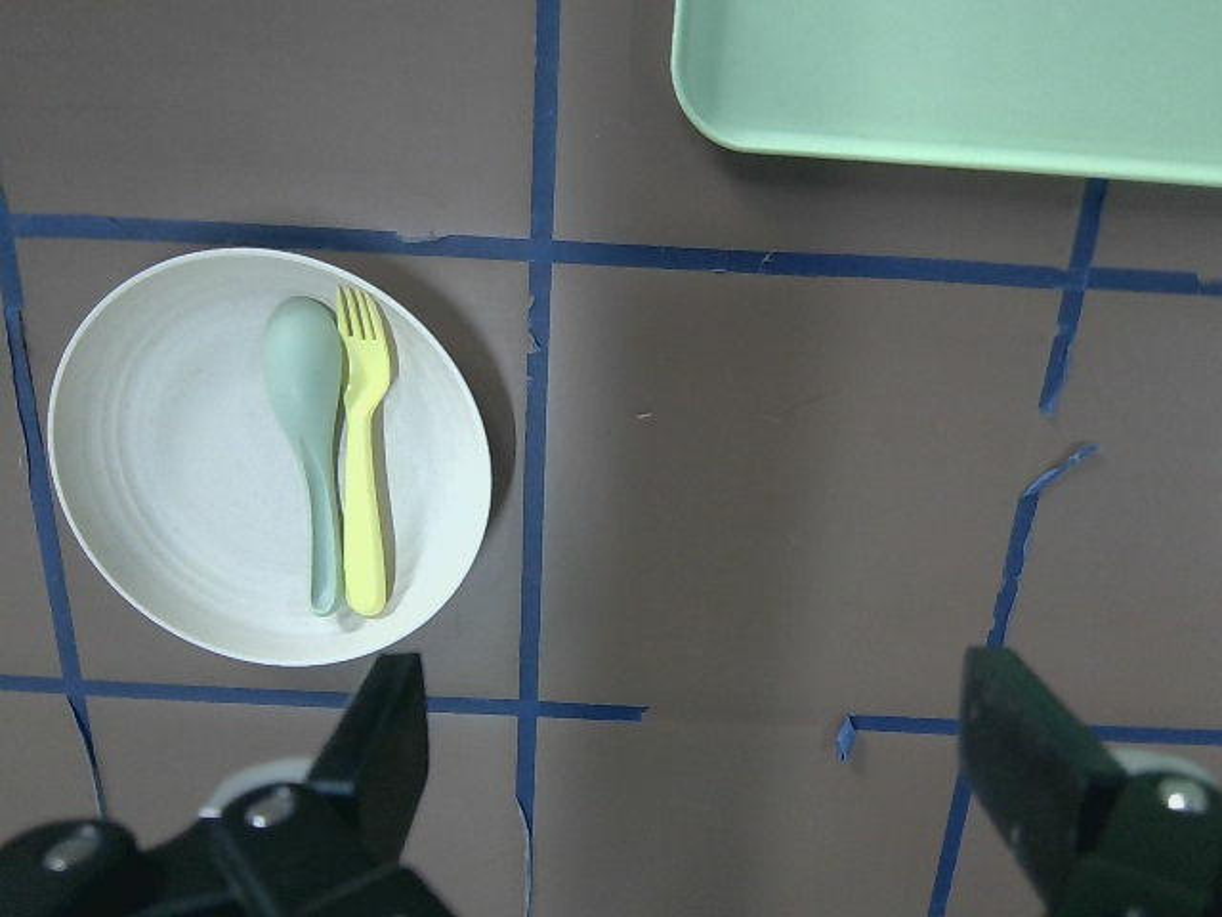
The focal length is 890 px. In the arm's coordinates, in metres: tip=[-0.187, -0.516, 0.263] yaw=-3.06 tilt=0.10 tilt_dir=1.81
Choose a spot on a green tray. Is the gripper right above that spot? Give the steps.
Green tray: pixel (1058, 86)
Going straight down, the gripper lands at: (654, 366)
Error right in the image ~ 0.170 m
Error up in the image ~ 0.118 m
Image right, in the arm's axes = (cos(yaw), sin(yaw)) = (cos(-3.06), sin(-3.06)) = (-0.997, -0.082)
Image up, in the arm's axes = (-sin(yaw), cos(yaw)) = (0.082, -0.997)
Move = error right * image right + error up * image up = 0.170 * (-0.997, -0.082) + 0.118 * (0.082, -0.997) = (-0.160, -0.132) m
New position = tip + move = (-0.187, -0.516) + (-0.160, -0.132) = (-0.347, -0.648) m
Distance to move = sqrt((-0.160)**2 + (-0.132)**2) = 0.207 m
Lined up (within 0.02 m)? 0.207 >= 0.02, so no
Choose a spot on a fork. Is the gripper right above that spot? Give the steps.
Fork: pixel (363, 333)
Going straight down, the gripper lands at: (654, 366)
Error right in the image ~ -0.131 m
Error up in the image ~ 0.019 m
Image right, in the arm's axes = (cos(yaw), sin(yaw)) = (cos(-3.06), sin(-3.06)) = (-0.997, -0.082)
Image up, in the arm's axes = (-sin(yaw), cos(yaw)) = (0.082, -0.997)
Move = error right * image right + error up * image up = -0.131 * (-0.997, -0.082) + 0.019 * (0.082, -0.997) = (0.132, -0.008) m
New position = tip + move = (-0.187, -0.516) + (0.132, -0.008) = (-0.055, -0.524) m
Distance to move = sqrt(0.132**2 + (-0.008)**2) = 0.132 m
Lined up (within 0.02 m)? 0.132 >= 0.02, so no
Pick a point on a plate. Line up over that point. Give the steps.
Plate: pixel (180, 482)
Going straight down, the gripper lands at: (654, 366)
Error right in the image ~ -0.231 m
Error up in the image ~ -0.053 m
Image right, in the arm's axes = (cos(yaw), sin(yaw)) = (cos(-3.06), sin(-3.06)) = (-0.997, -0.082)
Image up, in the arm's axes = (-sin(yaw), cos(yaw)) = (0.082, -0.997)
Move = error right * image right + error up * image up = -0.231 * (-0.997, -0.082) + (-0.053) * (0.082, -0.997) = (0.226, 0.072) m
New position = tip + move = (-0.187, -0.516) + (0.226, 0.072) = (0.039, -0.444) m
Distance to move = sqrt(0.226**2 + 0.072**2) = 0.237 m
Lined up before moving (within 0.02 m)? 0.237 >= 0.02, so no
